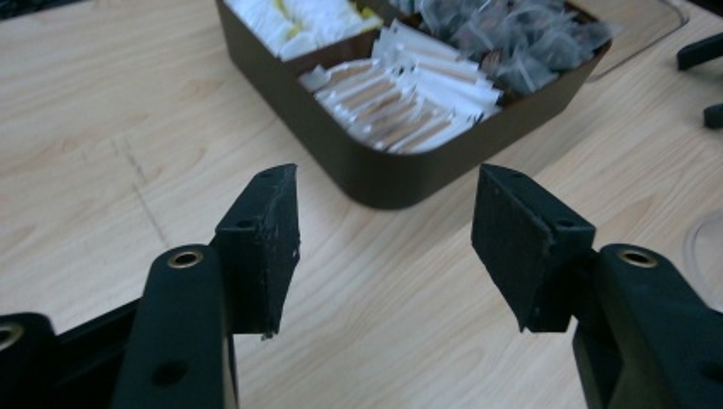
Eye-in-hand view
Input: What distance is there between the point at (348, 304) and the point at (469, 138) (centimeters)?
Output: about 12.9cm
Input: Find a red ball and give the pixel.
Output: not in the image
